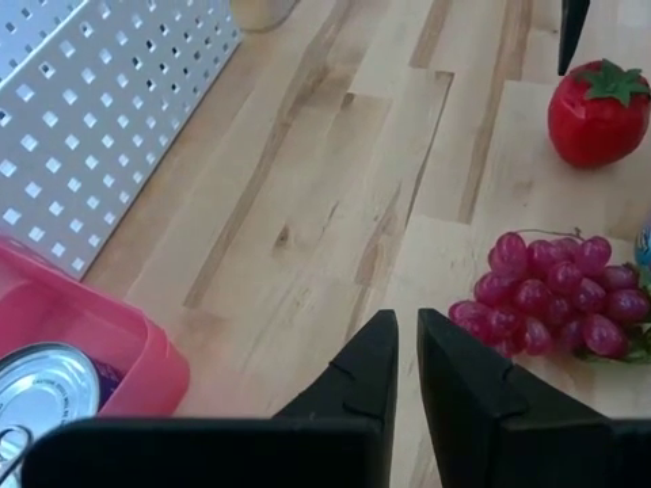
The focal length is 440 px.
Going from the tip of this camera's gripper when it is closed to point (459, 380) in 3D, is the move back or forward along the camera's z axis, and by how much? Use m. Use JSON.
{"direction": "back", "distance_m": 0.038}

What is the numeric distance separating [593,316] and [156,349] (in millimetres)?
226

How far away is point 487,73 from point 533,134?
79 millimetres

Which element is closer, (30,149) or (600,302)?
(600,302)

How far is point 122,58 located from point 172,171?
89mm

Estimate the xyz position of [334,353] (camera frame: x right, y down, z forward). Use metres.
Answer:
(0.006, 0.068, 0.272)

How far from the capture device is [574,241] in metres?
0.24

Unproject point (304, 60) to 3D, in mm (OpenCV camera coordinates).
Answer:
(-19, -175, 423)

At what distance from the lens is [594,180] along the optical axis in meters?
0.30

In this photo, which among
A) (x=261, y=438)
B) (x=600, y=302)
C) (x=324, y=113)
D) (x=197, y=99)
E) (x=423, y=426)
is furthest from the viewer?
(x=197, y=99)

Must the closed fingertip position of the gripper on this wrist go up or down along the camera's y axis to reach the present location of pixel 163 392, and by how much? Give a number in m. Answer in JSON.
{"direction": "down", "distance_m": 0.061}

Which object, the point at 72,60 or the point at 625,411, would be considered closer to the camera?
the point at 625,411

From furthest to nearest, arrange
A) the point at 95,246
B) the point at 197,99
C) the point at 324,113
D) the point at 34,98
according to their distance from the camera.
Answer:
the point at 197,99, the point at 324,113, the point at 95,246, the point at 34,98

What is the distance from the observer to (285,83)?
409 mm

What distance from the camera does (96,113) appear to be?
0.31 metres

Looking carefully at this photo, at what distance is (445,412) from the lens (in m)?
0.08

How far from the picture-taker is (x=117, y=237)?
0.35m

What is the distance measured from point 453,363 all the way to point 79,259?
0.32 metres

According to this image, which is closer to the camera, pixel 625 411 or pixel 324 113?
pixel 625 411

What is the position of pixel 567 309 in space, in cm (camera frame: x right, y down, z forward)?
(13.0, 3.5, 22.4)

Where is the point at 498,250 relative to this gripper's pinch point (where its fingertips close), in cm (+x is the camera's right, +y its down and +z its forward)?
(7.7, -1.7, 13.2)

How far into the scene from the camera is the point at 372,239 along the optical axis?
0.31 metres

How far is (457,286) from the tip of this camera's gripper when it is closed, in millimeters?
184

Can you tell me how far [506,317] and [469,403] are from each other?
0.17 m

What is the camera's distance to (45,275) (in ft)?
0.92

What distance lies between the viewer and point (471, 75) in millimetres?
378

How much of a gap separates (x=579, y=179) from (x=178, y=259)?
0.977 feet
